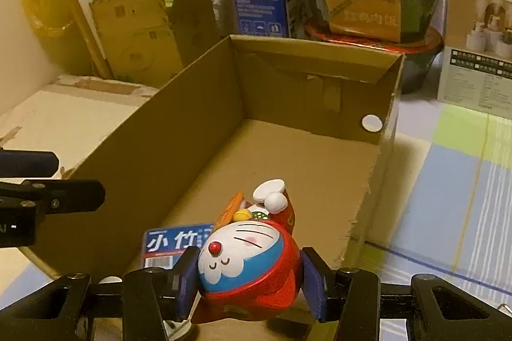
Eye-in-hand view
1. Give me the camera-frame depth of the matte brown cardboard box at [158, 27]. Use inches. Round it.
It's 42 inches away.
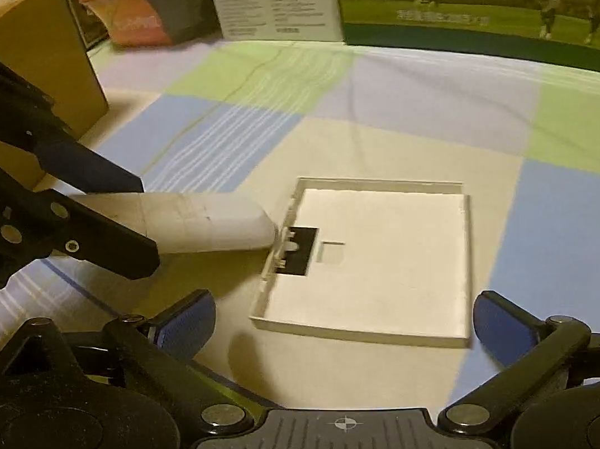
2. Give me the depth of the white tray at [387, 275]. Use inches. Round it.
It's 7 inches away.
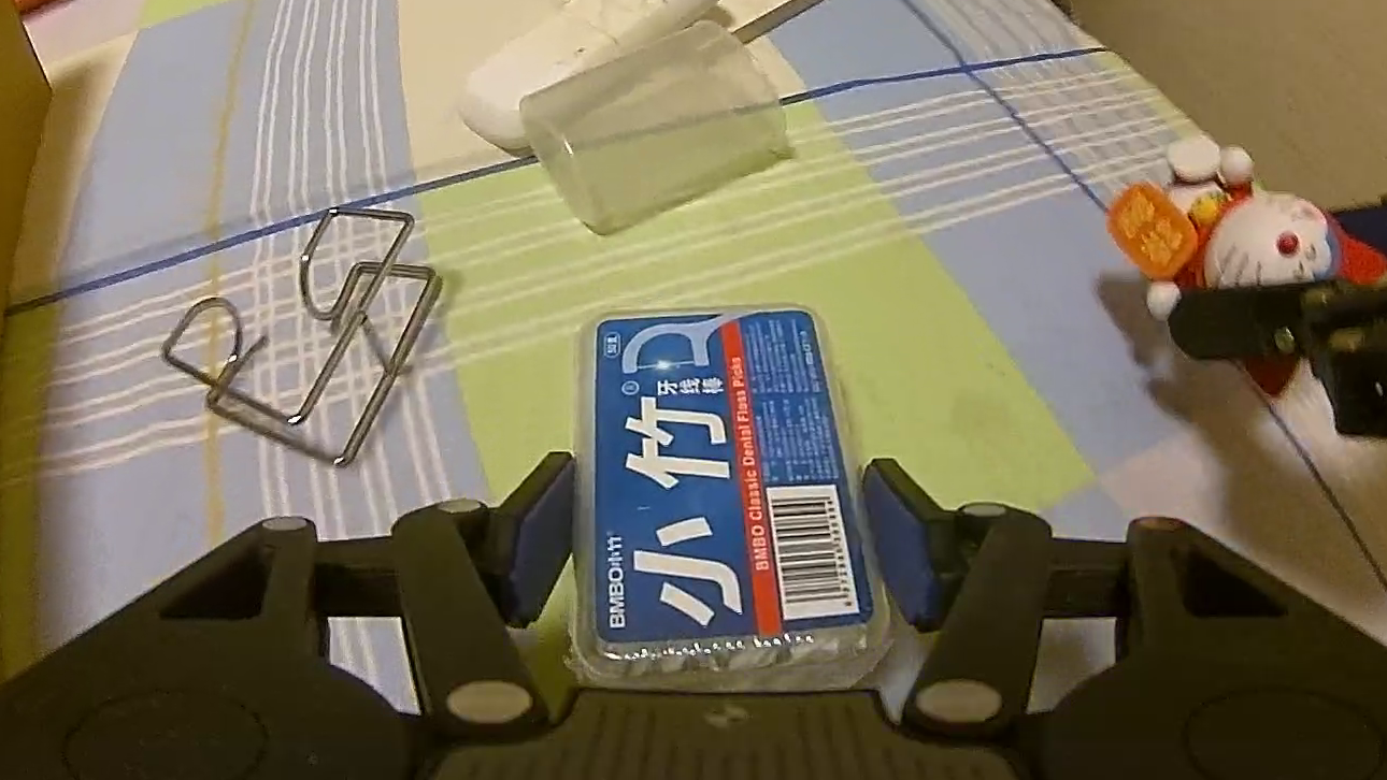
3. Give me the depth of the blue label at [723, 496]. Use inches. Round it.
It's 6 inches away.
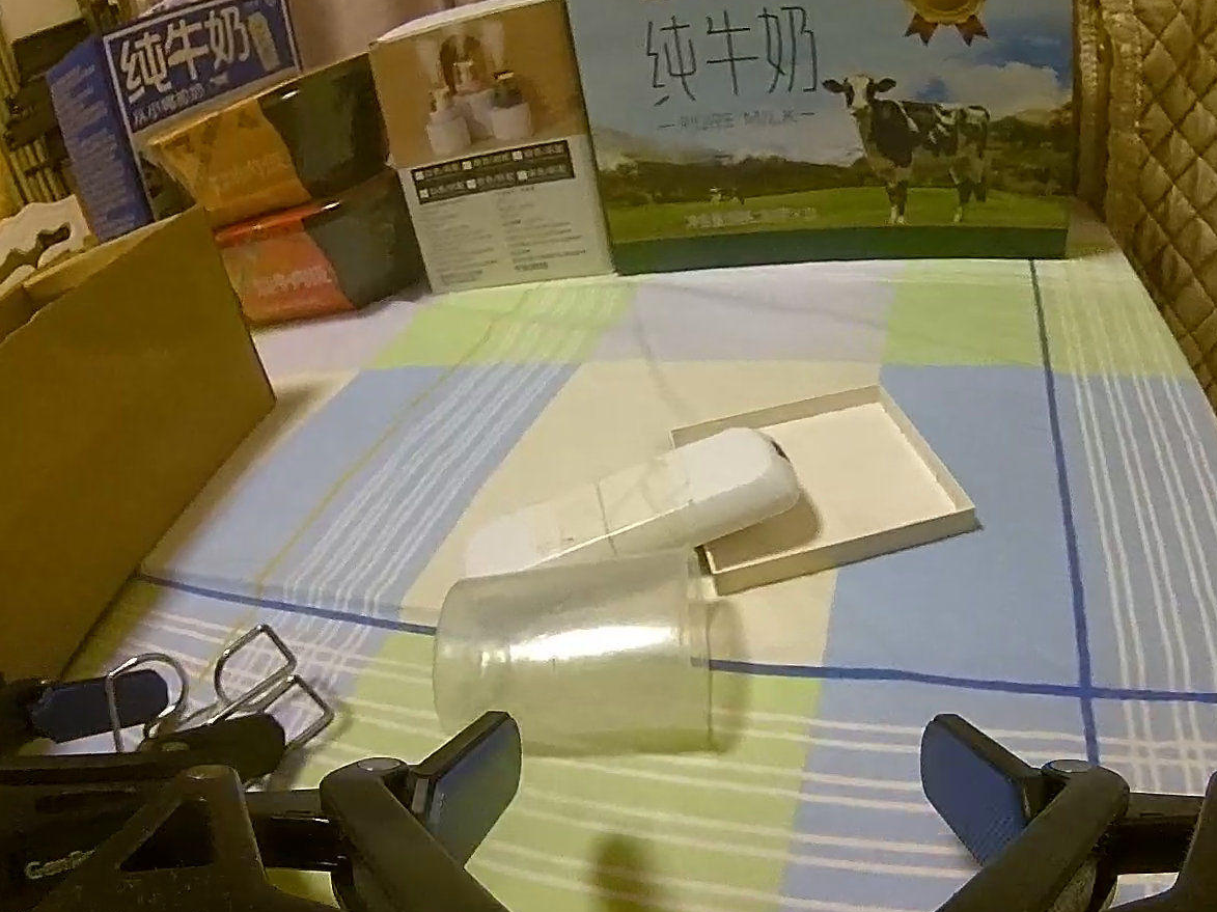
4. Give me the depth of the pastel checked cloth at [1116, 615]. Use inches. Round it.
It's 8 inches away.
